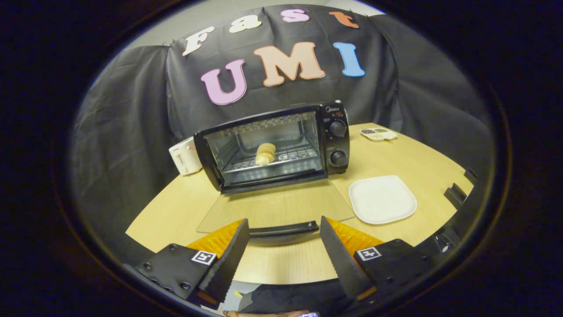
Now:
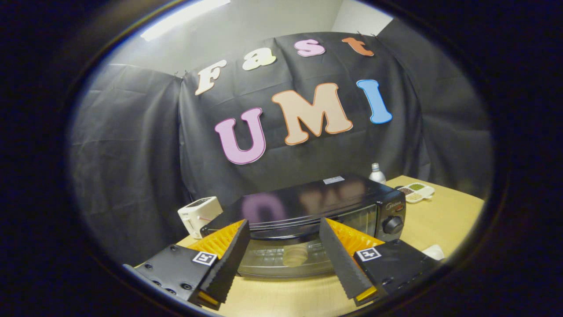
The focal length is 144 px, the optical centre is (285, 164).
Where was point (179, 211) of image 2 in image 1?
[170, 149]
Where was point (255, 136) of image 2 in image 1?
[238, 81]
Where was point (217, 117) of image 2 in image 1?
[203, 70]
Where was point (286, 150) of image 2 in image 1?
[264, 90]
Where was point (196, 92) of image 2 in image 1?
[183, 53]
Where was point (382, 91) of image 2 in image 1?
[359, 54]
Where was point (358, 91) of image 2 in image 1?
[334, 50]
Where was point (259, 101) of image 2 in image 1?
[242, 55]
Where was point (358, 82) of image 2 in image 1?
[335, 44]
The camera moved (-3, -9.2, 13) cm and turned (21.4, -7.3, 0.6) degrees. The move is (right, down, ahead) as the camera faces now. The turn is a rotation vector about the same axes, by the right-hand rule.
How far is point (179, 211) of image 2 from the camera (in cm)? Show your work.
In image 1: (170, 149)
Lens distortion: too large to triangulate
Depth ≈ 44.5 cm
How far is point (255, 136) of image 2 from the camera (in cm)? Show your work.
In image 1: (238, 81)
Lens distortion: too large to triangulate
Depth ≈ 71.7 cm
